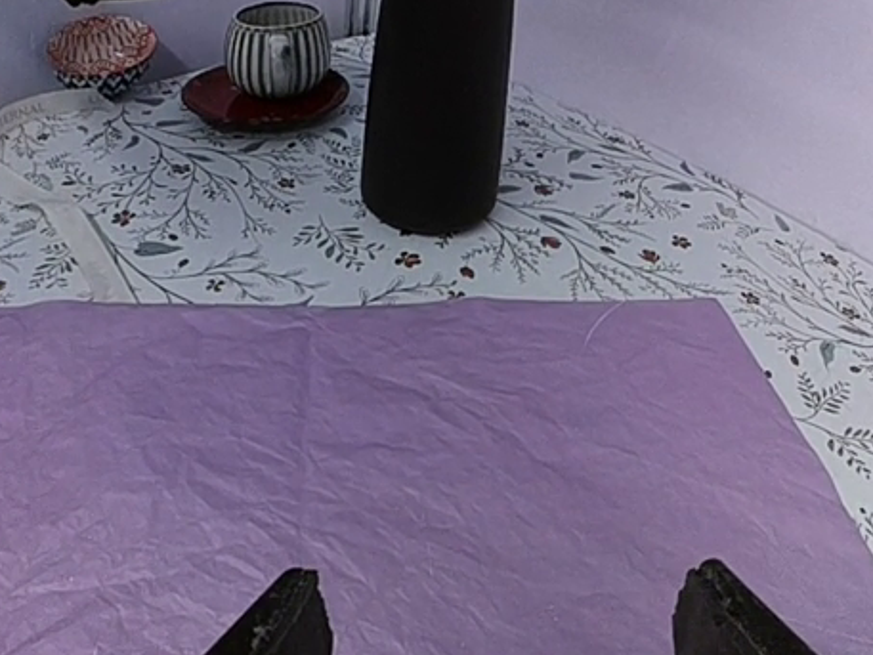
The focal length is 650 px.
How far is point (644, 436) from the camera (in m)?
0.33
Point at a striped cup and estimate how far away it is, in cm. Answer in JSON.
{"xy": [276, 50], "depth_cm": 50.8}
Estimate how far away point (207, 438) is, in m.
0.28
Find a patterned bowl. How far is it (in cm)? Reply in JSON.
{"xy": [102, 50], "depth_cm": 54.7}
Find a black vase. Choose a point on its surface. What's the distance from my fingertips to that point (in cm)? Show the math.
Where the fingertips would meet: at (502, 598), depth ≈ 9.3 cm
Black vase: at (442, 60), depth ≈ 37.5 cm
Ahead = object depth - fingertip depth = 37.5 - 9.3 = 28.2 cm
Right of the fingertips ≈ -3.2 cm
Down from the fingertips ≈ -17.5 cm
Total distance = √(ahead² + right² + down²) = √(28.2² + (-3.2)² + (-17.5)²) = 33.3 cm
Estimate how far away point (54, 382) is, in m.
0.28
